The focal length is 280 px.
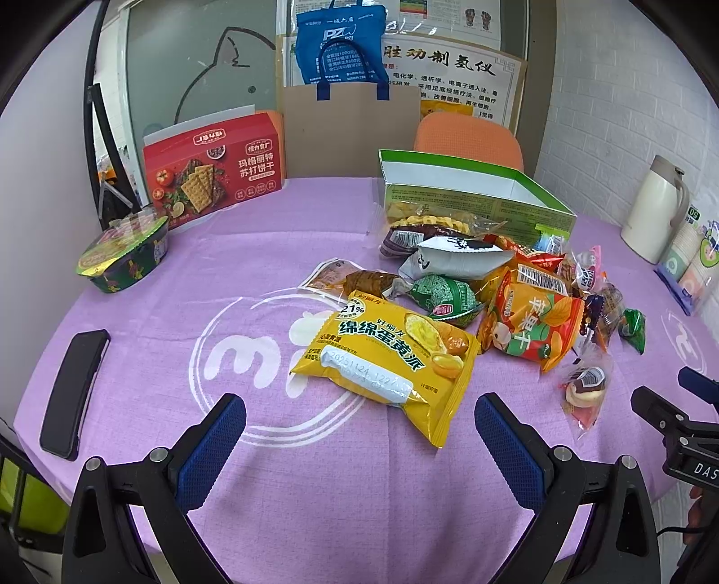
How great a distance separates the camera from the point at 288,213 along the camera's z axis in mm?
377

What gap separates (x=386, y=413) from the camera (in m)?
0.172

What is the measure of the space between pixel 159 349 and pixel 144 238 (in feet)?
0.508

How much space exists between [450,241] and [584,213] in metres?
0.897

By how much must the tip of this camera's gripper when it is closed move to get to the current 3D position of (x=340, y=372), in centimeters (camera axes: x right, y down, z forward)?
(-1.3, 0.0, 3.6)

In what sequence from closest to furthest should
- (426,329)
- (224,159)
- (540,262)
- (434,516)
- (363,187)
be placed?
(434,516), (426,329), (540,262), (224,159), (363,187)

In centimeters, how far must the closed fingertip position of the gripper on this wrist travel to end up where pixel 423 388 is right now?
4.1

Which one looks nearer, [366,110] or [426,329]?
[426,329]

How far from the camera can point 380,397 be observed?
160mm

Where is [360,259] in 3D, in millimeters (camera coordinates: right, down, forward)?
(-1, -60, 292)

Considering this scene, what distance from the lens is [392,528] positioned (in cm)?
12.0

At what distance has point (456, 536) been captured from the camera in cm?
11.4

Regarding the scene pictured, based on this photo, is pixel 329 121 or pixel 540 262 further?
pixel 329 121

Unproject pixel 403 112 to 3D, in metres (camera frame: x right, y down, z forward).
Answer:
(0.127, -0.619, 0.670)

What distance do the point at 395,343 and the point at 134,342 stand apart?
0.796 feet

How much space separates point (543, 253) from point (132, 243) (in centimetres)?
46.1

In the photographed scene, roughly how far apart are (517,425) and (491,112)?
1.215 meters

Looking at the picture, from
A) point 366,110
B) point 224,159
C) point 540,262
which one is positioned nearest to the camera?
point 540,262

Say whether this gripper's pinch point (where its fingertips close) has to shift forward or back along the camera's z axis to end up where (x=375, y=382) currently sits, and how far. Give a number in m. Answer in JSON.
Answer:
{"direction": "forward", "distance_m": 0.024}

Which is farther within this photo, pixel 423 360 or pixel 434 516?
pixel 423 360

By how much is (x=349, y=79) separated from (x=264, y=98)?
0.395m

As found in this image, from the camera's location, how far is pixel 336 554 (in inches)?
4.24

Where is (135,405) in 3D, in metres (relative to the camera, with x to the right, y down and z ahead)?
(-0.180, 0.072, 0.158)

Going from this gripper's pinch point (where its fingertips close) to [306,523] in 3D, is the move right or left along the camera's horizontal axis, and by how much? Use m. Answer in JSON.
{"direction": "left", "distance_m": 0.030}

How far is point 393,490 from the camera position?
0.447ft

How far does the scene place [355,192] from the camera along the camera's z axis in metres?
0.434

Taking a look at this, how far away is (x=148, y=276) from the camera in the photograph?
10.77 inches
